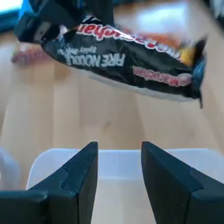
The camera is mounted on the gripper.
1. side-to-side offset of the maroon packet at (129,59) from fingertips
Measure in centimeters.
I'd say 1.5 centimeters right.
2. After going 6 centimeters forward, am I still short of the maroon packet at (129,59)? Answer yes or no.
Yes
